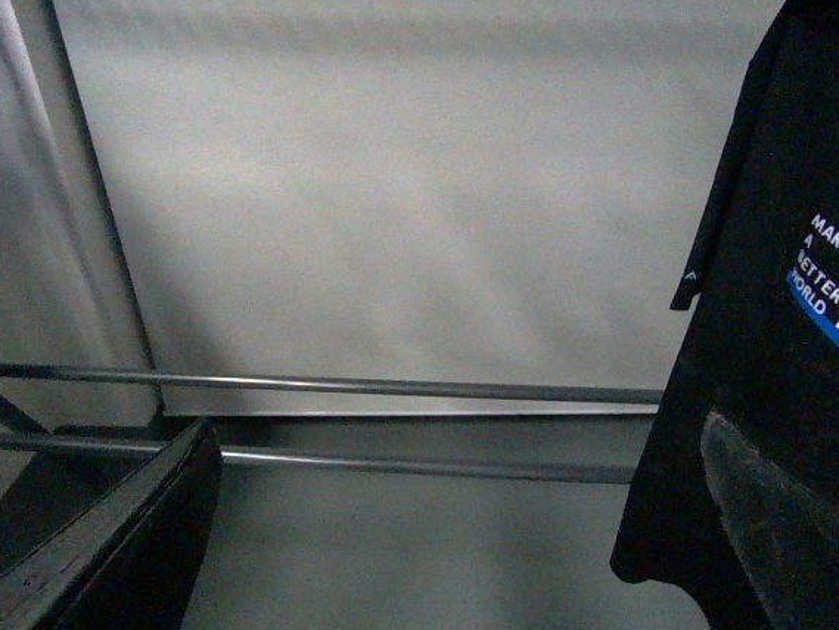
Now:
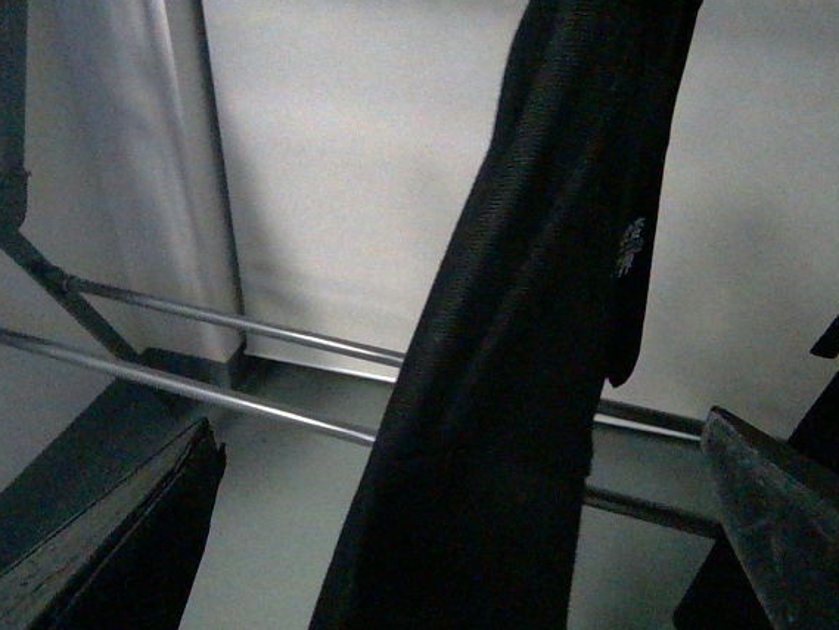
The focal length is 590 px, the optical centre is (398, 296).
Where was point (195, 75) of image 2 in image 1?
[76, 140]
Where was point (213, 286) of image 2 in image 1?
[122, 348]
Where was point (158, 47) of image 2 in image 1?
[34, 117]
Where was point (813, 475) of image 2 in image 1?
on the gripper
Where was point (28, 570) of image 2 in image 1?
on the gripper
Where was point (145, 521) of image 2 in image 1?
on the gripper
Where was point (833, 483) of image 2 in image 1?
on the gripper
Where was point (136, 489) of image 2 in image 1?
on the gripper
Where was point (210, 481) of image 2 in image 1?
on the gripper
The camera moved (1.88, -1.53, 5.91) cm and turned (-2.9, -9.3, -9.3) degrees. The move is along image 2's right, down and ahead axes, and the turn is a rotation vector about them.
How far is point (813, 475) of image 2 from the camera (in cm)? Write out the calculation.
In image 1: it moves with the camera, so can't triangulate
Depth ≈ 7.8 cm
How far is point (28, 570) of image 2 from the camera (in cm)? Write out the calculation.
In image 1: it moves with the camera, so can't triangulate
Depth ≈ 6.6 cm
